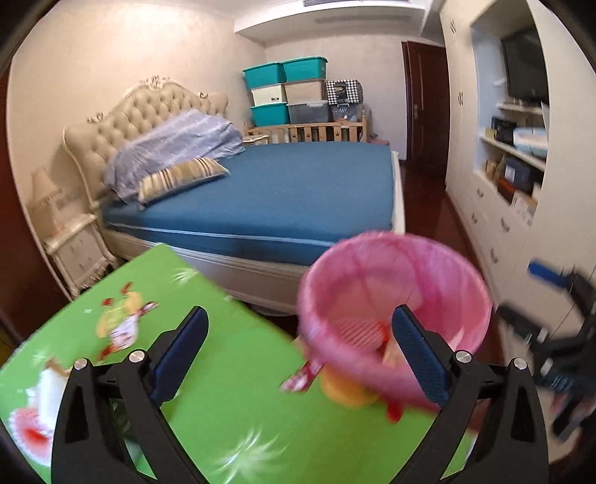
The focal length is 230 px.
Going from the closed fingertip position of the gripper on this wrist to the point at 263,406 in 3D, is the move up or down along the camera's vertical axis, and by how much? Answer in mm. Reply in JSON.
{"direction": "down", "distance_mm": 105}

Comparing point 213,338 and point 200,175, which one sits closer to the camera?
point 213,338

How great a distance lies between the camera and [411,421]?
134 millimetres

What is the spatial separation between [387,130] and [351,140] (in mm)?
1043

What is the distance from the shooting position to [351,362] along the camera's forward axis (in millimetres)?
165

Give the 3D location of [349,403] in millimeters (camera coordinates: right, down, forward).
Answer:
(42, 135, 160)

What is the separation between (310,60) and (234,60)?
3.797 feet

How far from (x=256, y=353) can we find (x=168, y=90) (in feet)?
8.248

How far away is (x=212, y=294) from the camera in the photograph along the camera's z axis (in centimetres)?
28.8

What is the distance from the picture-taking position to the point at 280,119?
2892mm

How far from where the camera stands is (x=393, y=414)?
144mm

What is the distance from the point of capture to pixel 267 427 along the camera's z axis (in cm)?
14.6

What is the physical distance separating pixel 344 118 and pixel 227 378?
3.086m

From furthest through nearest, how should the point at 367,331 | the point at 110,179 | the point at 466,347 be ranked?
the point at 110,179 > the point at 367,331 > the point at 466,347

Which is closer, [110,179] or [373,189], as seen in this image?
[373,189]

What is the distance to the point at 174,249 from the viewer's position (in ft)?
3.229

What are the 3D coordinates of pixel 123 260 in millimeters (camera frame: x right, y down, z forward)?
(-1364, 110, 1388)

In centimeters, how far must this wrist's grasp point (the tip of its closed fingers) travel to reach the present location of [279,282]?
71.2

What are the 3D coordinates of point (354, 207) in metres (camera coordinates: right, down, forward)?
(0.185, -0.131, 0.762)

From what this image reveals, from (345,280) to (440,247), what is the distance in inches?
5.95

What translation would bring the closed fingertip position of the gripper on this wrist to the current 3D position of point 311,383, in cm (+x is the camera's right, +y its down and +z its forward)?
(1.0, 8.9, 5.0)

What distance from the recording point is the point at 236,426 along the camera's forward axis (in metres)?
0.146

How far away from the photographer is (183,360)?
78 millimetres

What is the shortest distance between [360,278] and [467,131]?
2040 mm

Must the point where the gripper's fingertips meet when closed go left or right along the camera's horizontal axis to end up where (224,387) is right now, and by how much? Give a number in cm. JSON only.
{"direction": "left", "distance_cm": 7.2}

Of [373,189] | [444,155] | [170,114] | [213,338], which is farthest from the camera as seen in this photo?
[444,155]

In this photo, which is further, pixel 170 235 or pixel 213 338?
pixel 170 235
